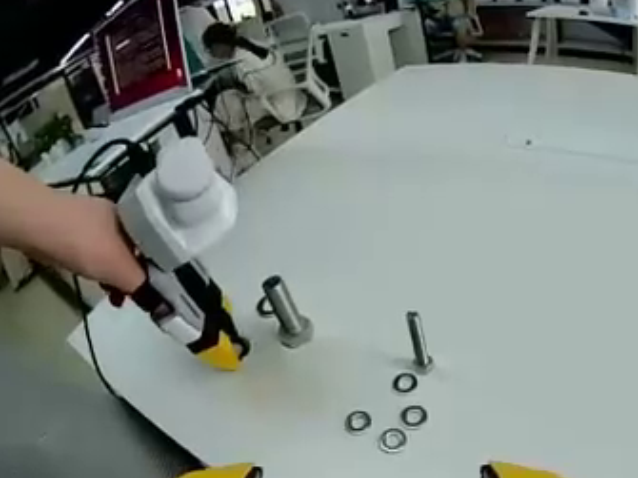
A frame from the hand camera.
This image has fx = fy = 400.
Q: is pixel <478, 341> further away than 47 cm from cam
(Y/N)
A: N
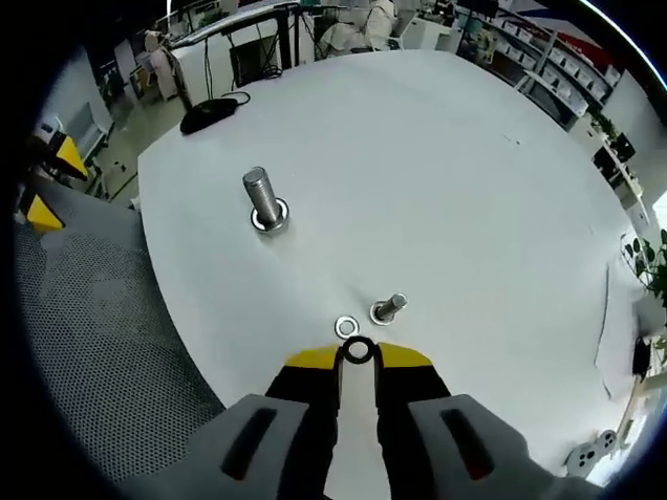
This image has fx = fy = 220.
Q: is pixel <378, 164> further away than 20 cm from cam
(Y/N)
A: Y
